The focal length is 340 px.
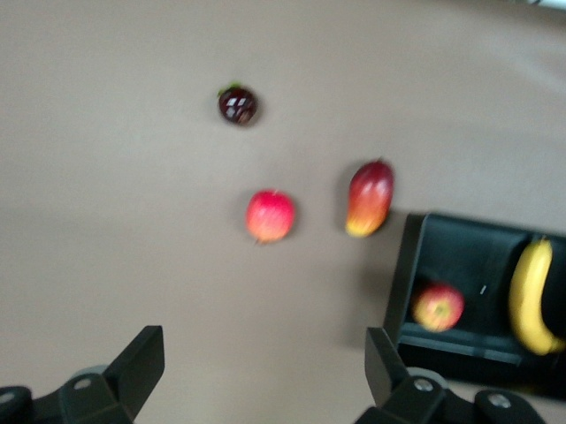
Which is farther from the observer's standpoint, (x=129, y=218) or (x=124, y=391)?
(x=129, y=218)

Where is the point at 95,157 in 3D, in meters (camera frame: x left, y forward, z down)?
(0.325, 0.583, -0.100)

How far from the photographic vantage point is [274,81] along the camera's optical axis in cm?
55.5

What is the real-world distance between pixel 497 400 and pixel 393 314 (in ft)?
1.52

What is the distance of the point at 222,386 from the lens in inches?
24.21

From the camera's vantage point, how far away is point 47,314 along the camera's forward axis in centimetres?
61.7

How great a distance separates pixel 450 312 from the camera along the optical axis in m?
0.51

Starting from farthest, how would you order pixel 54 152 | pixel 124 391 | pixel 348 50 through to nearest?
pixel 54 152
pixel 348 50
pixel 124 391

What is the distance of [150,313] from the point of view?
607 millimetres

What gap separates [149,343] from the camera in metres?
0.14

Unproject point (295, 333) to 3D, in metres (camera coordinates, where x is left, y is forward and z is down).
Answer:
(-0.017, 0.598, 0.206)

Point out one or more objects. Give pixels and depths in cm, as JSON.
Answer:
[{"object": "box", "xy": [409, 266], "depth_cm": 49.7}, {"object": "apple", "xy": [438, 307], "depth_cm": 50.9}, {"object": "banana", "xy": [531, 296], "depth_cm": 53.2}]

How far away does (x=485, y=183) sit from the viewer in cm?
55.7

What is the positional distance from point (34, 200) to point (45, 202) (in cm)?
2.1

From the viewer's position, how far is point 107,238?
0.60 m

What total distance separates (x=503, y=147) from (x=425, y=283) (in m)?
0.26

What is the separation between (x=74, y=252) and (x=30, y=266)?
88mm
